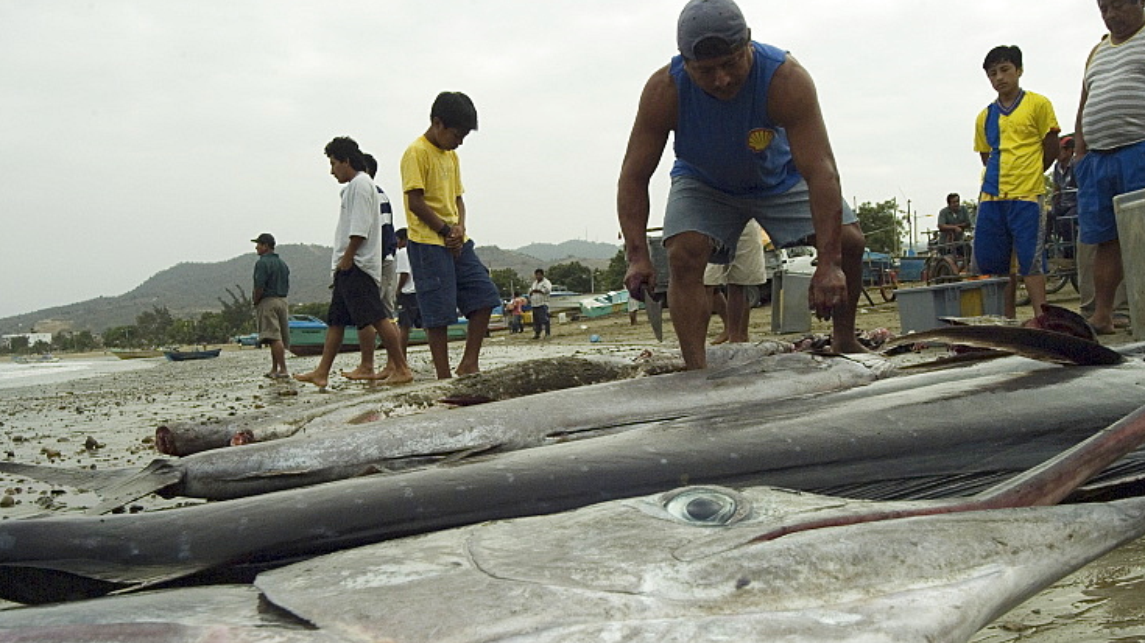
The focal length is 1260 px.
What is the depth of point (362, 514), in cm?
278.3
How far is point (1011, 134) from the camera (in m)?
6.744
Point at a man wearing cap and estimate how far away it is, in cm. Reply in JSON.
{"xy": [734, 172], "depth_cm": 460.6}
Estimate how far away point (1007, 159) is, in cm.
672.8
